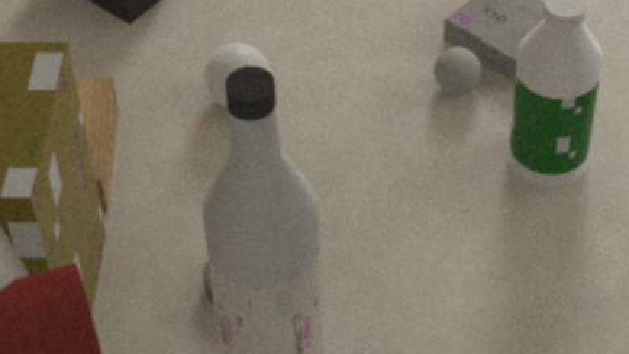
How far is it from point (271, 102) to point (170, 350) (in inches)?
12.11

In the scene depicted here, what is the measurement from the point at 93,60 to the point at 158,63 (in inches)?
2.36

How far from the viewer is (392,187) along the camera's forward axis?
1.251m

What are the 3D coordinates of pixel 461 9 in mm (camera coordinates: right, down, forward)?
(130, -148, 1351)

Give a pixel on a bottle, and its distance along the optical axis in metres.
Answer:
(264, 258), 0.976 metres

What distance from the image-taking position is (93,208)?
1.170 meters

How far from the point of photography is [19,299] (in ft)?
1.613

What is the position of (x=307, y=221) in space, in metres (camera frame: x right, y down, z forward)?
(-0.004, 0.028, 0.981)

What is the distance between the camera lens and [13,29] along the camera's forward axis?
139.1 cm

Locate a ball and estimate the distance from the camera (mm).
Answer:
(457,70), 1290 mm

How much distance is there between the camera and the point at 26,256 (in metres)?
1.014

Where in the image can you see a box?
(494, 25)

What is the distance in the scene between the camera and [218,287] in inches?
40.36

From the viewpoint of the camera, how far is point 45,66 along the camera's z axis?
1048 mm

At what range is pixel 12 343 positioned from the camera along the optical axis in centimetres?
48.3
